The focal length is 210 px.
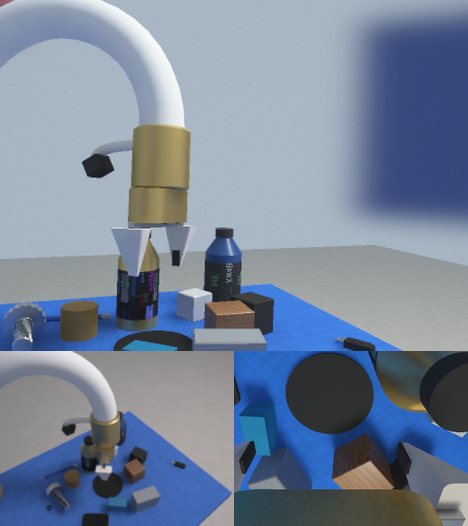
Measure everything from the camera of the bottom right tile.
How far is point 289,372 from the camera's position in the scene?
0.678 feet

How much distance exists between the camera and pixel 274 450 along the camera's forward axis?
0.268 m

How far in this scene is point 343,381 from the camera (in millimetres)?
210

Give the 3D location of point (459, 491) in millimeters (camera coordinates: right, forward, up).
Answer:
(49, 101, -23)

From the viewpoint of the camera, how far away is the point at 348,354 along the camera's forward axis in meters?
0.198

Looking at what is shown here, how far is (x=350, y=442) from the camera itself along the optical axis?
10.19 inches

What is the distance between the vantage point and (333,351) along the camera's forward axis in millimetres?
195

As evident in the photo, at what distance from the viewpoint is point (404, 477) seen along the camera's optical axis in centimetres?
24.8

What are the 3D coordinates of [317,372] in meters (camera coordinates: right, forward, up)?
(-0.035, 0.203, 0.068)

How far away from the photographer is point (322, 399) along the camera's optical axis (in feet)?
0.727

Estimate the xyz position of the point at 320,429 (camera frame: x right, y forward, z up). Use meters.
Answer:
(-0.038, 0.245, 0.011)

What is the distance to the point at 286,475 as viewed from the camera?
0.243 m
